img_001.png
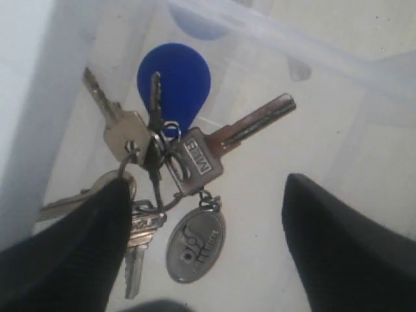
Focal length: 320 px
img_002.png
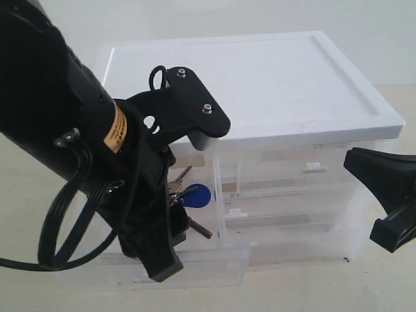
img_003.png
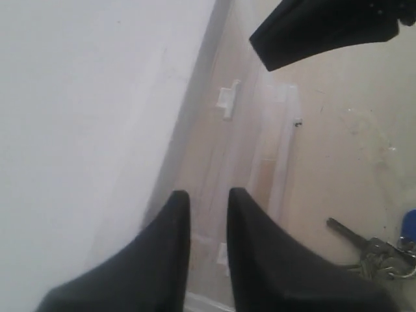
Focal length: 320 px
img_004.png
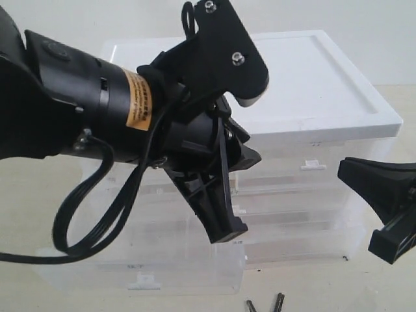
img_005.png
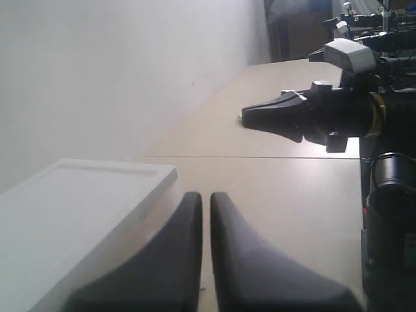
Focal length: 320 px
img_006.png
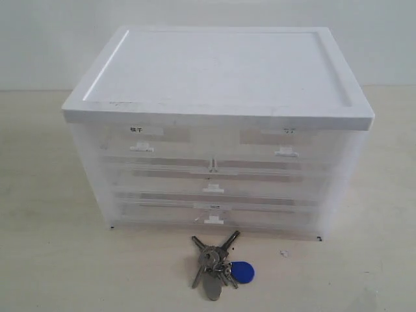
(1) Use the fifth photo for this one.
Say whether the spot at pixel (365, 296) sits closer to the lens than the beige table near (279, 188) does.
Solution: Yes.
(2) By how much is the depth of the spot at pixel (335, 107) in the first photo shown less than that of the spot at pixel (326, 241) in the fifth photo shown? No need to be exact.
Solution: 315 millimetres.
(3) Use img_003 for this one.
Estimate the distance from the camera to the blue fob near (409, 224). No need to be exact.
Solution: 292 millimetres.
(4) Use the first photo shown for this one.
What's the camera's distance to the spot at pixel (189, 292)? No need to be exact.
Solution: 289 millimetres.
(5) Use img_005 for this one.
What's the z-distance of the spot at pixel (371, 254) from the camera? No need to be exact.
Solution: 517 millimetres.
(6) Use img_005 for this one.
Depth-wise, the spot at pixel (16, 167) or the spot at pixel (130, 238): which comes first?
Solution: The spot at pixel (130, 238).
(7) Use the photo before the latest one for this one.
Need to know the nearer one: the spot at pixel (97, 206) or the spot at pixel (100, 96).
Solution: The spot at pixel (97, 206).
